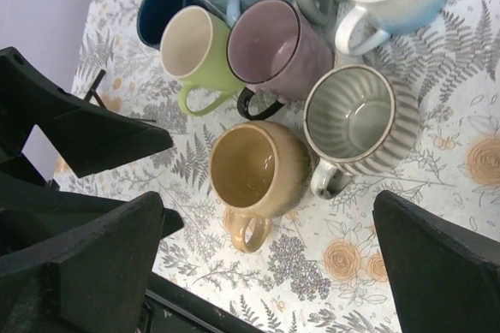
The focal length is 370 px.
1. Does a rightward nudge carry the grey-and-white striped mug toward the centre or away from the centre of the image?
away from the centre
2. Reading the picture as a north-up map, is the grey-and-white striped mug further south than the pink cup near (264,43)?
yes
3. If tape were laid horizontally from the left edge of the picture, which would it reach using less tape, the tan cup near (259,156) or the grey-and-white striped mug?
the tan cup
